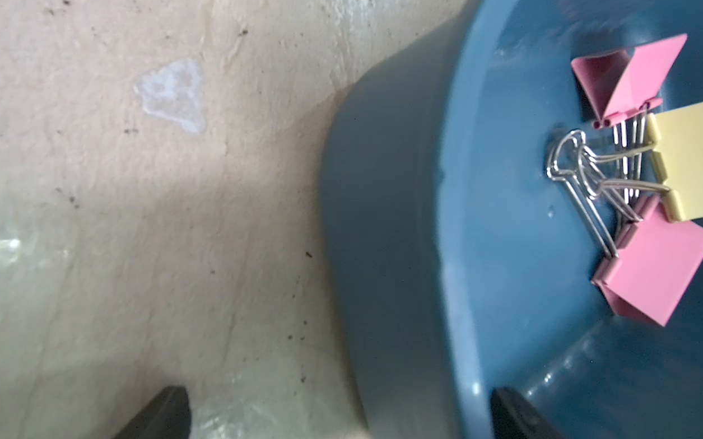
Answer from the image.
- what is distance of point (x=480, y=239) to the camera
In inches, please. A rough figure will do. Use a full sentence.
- From where the picture was taken, point (x=480, y=239) is about 6 inches away.
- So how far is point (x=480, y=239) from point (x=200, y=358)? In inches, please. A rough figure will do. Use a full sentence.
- The vector from point (x=480, y=239) to point (x=200, y=358) has a length of 4 inches.
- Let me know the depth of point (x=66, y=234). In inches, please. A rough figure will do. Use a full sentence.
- The estimated depth of point (x=66, y=234) from the camera is 3 inches.
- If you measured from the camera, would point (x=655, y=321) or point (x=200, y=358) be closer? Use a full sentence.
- Comparing how far point (x=655, y=321) and point (x=200, y=358) are from the camera, the nearer is point (x=200, y=358).
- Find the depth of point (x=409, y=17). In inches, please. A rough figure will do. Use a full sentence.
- Measured from the camera, point (x=409, y=17) is 5 inches away.
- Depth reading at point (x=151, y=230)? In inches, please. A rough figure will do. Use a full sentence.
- The distance between the camera and point (x=151, y=230) comes out to 4 inches.
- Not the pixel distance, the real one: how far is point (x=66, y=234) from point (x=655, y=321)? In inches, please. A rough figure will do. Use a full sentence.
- The real-world distance between point (x=66, y=234) and point (x=655, y=321) is approximately 9 inches.
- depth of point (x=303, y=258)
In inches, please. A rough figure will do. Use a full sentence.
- Point (x=303, y=258) lies at roughly 4 inches from the camera.
